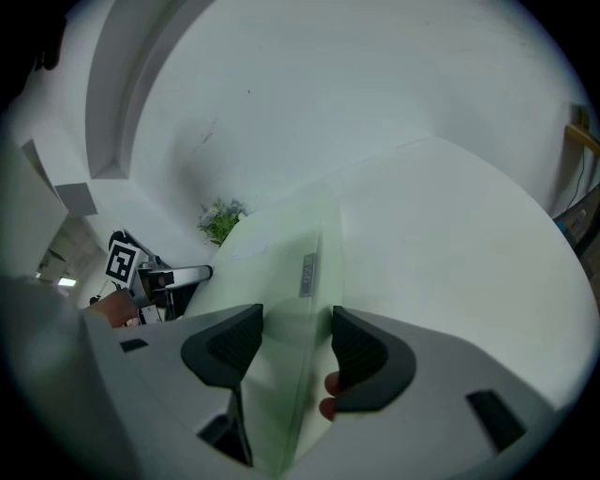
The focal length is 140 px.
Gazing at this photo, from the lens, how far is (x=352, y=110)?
236 mm

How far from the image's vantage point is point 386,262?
162 millimetres

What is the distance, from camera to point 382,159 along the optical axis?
10.92 inches

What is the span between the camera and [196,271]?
0.627ft

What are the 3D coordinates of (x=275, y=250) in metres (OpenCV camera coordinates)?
(-0.024, 0.013, 0.132)

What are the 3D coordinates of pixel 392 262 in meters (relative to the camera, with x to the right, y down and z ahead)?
(0.115, 0.031, 0.157)

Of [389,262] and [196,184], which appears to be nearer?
[389,262]

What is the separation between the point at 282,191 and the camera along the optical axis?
16.48 inches

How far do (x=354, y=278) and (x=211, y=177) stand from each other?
503 mm

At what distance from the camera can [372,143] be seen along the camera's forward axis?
0.925ft

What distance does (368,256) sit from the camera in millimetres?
181

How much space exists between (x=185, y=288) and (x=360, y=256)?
28.5 cm

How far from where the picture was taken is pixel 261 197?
0.444 meters

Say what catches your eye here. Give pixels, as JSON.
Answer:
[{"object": "edge label", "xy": [307, 273]}]

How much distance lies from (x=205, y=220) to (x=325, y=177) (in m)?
0.410

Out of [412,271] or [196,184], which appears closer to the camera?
[412,271]

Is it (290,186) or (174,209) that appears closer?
(290,186)

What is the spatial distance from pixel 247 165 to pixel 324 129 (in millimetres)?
229
